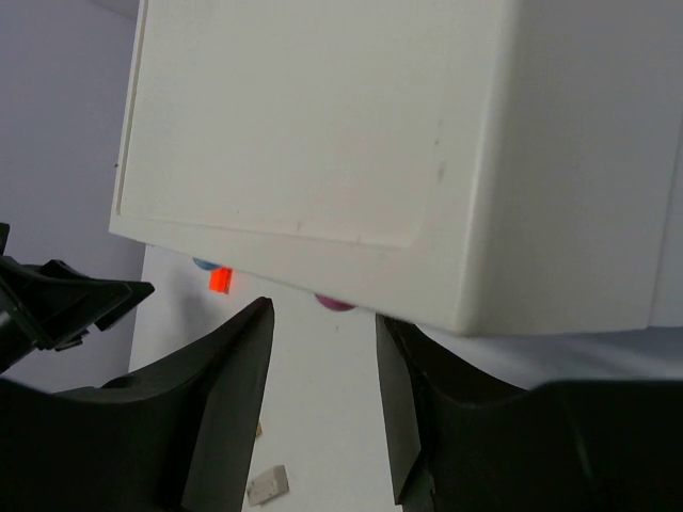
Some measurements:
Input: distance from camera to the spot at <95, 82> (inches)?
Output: ~28.4 in
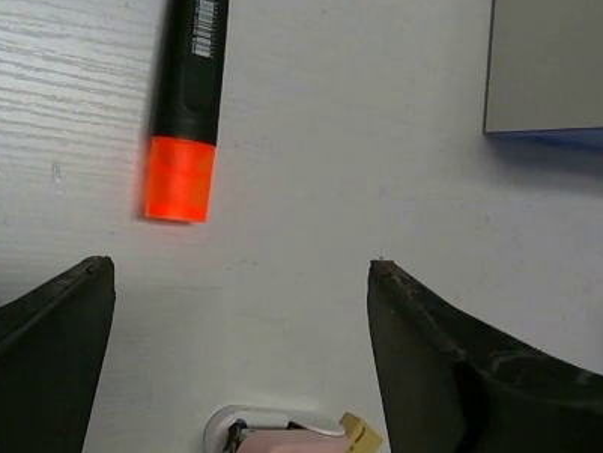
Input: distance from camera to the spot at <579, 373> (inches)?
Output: ~3.2 in
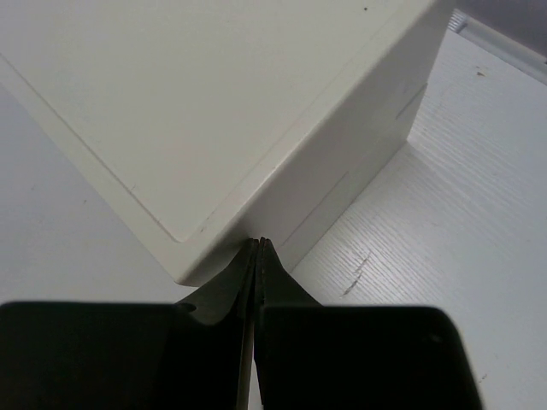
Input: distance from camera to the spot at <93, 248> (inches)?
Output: ~12.6 in
